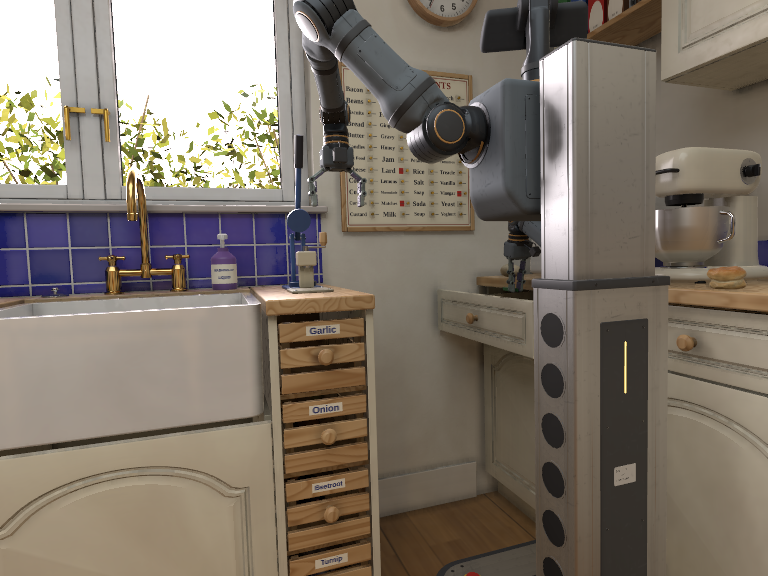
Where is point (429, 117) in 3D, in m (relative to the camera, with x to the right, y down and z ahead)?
(0.082, -0.309, 0.857)

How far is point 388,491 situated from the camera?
1.803 m

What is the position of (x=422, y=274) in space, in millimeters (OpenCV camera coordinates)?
(148, -52, 1818)

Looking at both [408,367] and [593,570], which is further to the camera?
[408,367]

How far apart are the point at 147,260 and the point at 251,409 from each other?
25.87 inches

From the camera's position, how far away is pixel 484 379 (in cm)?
191.2

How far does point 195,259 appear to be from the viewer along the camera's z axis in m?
1.545

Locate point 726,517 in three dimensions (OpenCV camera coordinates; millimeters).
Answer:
(724, 485, 1001)

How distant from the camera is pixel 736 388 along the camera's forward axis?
97.4 cm

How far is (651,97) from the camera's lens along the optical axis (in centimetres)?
79.5

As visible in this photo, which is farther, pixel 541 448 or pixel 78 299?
pixel 78 299

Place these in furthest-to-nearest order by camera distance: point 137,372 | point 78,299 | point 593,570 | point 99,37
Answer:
1. point 99,37
2. point 78,299
3. point 137,372
4. point 593,570

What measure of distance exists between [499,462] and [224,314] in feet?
4.232

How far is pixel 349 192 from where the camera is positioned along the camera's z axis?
1695mm

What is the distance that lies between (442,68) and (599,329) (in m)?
1.379

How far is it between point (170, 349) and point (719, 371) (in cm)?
116.7

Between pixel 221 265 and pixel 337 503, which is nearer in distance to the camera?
pixel 337 503

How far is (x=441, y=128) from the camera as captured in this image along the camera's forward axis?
0.857 metres

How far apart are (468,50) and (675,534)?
170.1cm

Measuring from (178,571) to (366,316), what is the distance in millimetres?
693

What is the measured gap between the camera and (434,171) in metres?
1.798

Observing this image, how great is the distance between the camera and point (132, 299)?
136.2cm

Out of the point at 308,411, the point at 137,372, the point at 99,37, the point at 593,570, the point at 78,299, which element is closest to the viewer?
the point at 593,570
